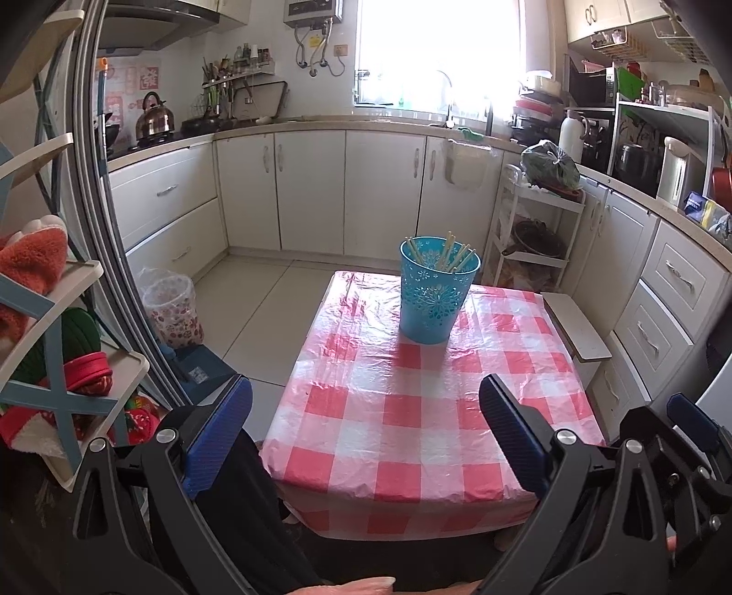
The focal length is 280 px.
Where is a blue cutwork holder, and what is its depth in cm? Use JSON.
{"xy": [435, 289], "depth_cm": 41.9}
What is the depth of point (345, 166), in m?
1.24
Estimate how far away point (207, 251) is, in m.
1.40
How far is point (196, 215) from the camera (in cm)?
124.2
